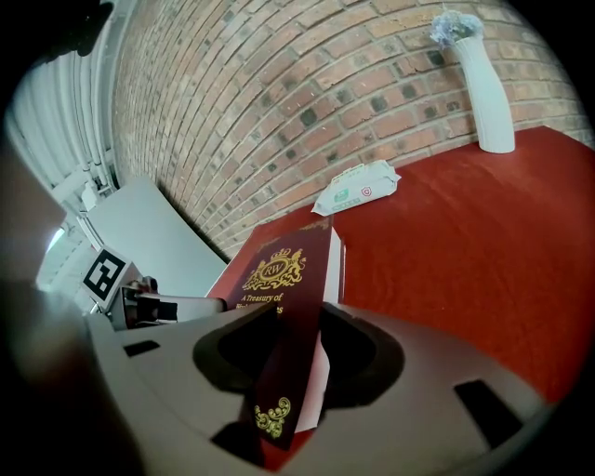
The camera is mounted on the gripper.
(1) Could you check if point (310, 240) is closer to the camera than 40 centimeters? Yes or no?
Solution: yes
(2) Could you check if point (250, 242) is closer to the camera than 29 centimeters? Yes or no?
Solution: no
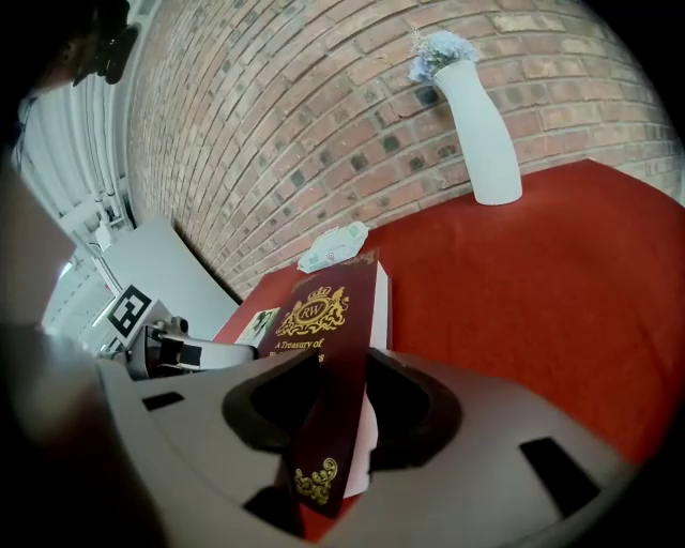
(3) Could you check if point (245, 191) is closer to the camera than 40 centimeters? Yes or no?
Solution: no
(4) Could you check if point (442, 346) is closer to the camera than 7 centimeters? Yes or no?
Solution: no
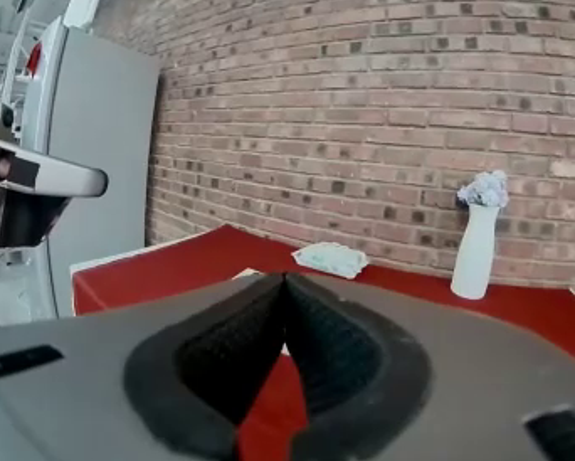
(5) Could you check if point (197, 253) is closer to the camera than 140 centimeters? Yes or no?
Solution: yes
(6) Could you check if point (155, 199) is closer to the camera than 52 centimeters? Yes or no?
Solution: no
